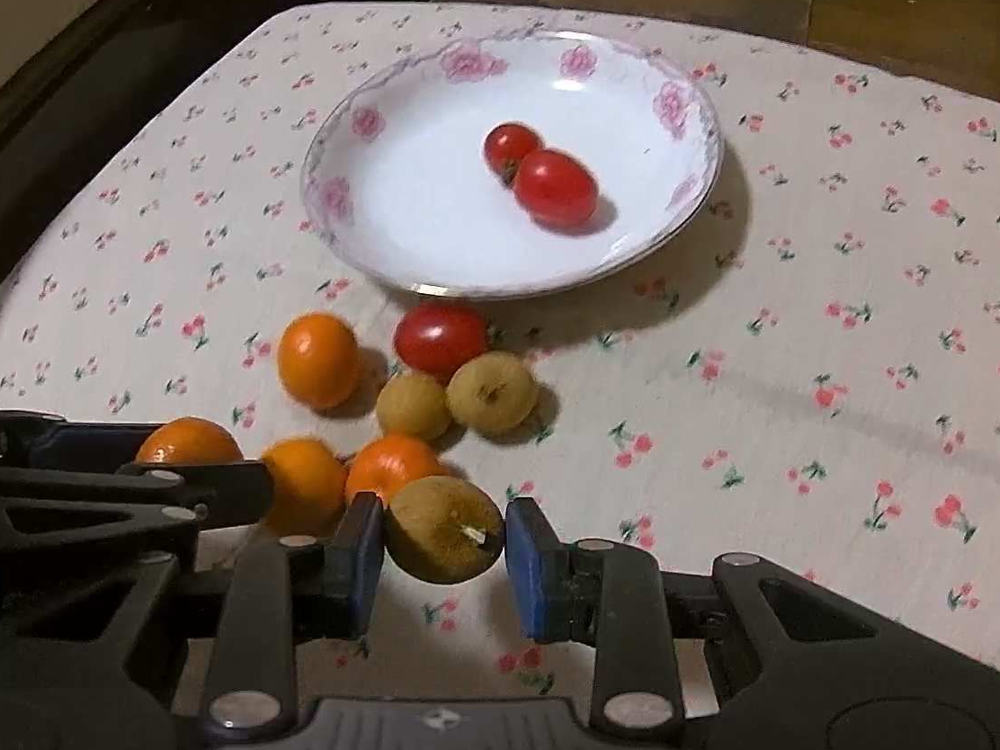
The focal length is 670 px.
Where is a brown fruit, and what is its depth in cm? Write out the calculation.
Location: (446, 528)
Opposite edges: (444, 475), (444, 584)
Apparent span = 584 - 475 = 109 px
Real span ≈ 2.4 cm
Depth = focal length · real span / apparent span = 670 · 2.4 / 109 = 14.8 cm
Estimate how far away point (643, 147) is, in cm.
29.2
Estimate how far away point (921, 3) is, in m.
0.772
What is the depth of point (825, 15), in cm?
78.1
